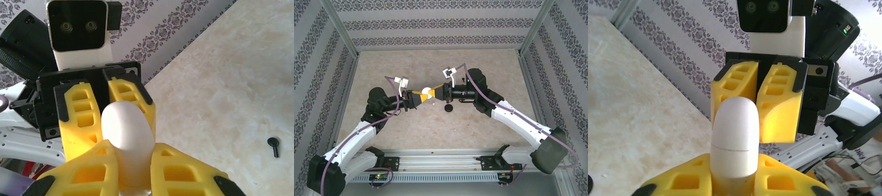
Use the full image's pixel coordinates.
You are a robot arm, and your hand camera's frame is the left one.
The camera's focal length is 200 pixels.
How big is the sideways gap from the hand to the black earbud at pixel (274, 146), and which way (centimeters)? Right 23.1 centimeters
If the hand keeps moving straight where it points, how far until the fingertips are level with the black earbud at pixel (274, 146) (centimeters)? 17.2 centimeters
